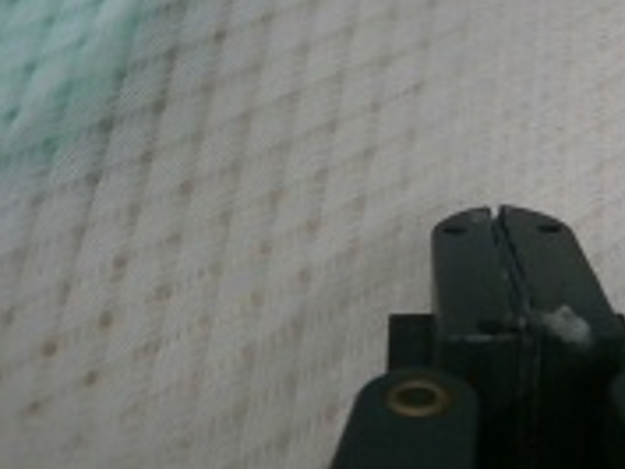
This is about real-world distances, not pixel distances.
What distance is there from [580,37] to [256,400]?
98 millimetres

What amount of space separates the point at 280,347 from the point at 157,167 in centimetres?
4.3

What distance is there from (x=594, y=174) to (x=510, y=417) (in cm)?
8.4

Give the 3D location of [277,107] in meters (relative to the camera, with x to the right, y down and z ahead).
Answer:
(-0.006, -0.025, 0.155)

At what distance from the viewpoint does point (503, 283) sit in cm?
8.7

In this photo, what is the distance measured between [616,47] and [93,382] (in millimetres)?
123

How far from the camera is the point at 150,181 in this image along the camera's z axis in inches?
6.09

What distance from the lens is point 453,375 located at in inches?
3.07

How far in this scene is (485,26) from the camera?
0.156 metres

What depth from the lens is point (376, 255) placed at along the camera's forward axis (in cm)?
14.5

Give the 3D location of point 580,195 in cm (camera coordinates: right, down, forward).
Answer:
(5.3, -0.8, 14.6)

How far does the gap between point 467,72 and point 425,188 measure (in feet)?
0.088

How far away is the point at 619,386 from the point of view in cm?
6.9

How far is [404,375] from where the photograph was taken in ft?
0.245

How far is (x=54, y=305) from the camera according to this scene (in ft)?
0.501

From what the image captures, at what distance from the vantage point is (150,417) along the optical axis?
145 mm

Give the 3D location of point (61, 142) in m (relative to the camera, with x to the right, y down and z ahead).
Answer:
(-0.048, -0.018, 0.157)

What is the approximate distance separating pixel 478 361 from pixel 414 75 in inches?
3.56
